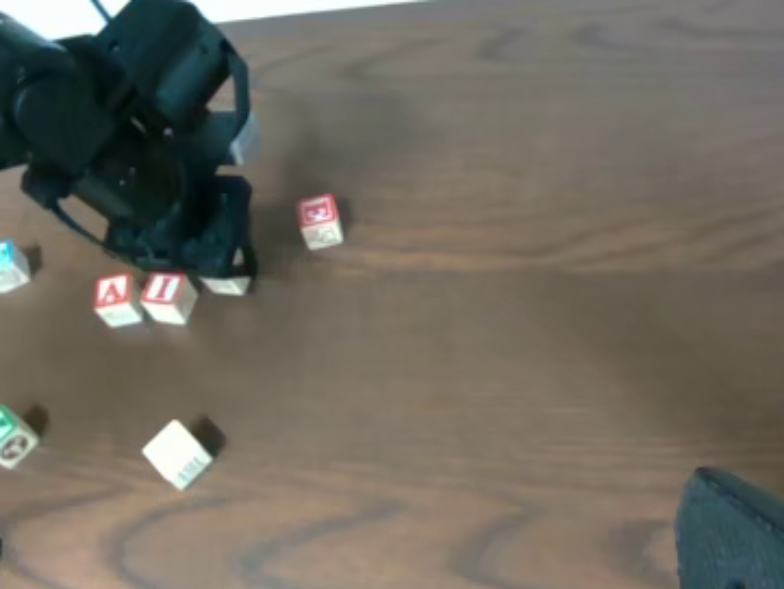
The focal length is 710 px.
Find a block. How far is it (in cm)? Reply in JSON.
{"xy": [172, 453], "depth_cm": 48.1}
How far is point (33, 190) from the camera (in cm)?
39.9
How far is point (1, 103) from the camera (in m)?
0.33
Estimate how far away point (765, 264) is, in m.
0.49
